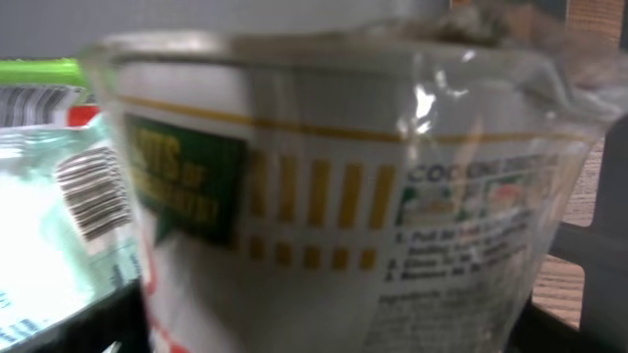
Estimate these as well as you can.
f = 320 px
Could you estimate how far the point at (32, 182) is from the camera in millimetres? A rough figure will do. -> 83 mm
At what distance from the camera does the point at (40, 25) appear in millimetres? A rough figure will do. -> 119 mm
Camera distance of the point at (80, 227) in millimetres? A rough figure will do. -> 87 mm
